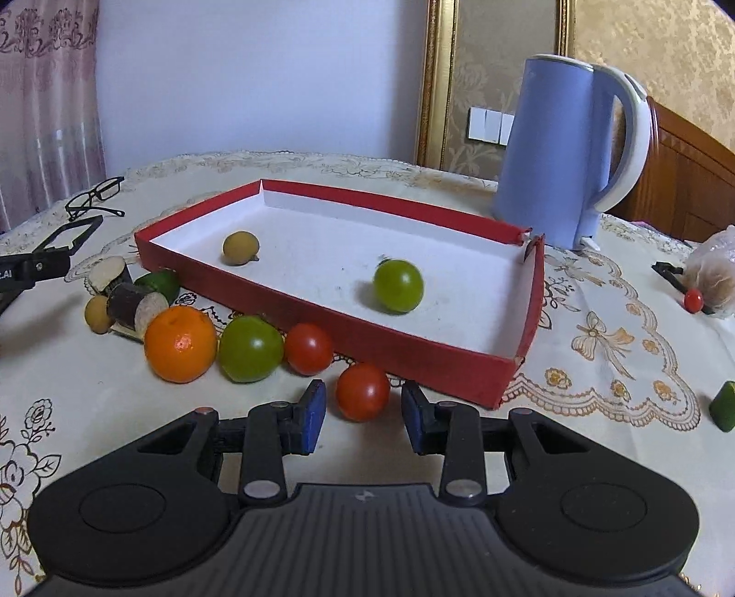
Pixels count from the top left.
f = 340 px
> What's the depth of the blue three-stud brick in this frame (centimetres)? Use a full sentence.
I can't tell, because I don't see any blue three-stud brick.
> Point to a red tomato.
column 362, row 391
